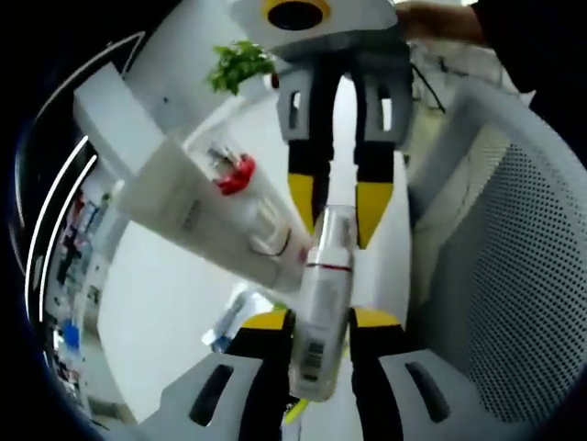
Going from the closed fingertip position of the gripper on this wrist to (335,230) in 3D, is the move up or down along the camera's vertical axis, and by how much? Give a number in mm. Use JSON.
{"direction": "up", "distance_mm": 48}

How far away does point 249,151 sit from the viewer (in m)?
0.448

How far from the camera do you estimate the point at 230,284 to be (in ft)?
0.806

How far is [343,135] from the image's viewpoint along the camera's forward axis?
34.0cm

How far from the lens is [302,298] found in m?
0.105

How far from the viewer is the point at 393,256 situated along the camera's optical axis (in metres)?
0.192

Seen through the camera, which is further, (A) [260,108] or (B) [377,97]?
(A) [260,108]

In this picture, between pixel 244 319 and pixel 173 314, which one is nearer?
pixel 244 319

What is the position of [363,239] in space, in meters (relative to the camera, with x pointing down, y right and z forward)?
(0.008, 0.032, 0.119)

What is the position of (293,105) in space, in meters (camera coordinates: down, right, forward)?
(-0.078, -0.012, 0.108)

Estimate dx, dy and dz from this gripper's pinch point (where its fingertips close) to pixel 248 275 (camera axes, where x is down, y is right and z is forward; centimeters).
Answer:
(-0.8, -5.3, 3.4)

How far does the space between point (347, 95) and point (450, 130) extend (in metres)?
0.419

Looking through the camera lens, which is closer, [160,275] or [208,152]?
[208,152]

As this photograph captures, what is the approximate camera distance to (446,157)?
0.166 m

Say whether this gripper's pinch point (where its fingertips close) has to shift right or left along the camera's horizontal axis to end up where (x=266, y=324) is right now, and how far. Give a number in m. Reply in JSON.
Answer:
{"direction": "left", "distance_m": 0.020}

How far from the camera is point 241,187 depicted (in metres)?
0.141

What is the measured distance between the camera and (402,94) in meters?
0.076

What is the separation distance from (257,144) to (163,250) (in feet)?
1.153

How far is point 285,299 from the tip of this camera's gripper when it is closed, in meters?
0.093

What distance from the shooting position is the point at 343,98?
0.448 meters

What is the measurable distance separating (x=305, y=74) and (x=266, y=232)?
0.108 metres

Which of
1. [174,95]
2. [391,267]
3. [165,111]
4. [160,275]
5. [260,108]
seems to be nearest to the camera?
[391,267]

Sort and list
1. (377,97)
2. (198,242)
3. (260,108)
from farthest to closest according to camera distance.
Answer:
(260,108), (198,242), (377,97)

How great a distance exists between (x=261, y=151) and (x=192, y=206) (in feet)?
1.158

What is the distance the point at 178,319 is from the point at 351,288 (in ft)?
1.012

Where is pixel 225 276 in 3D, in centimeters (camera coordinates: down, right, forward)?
(7.2, -12.7, 25.7)

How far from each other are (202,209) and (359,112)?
114mm
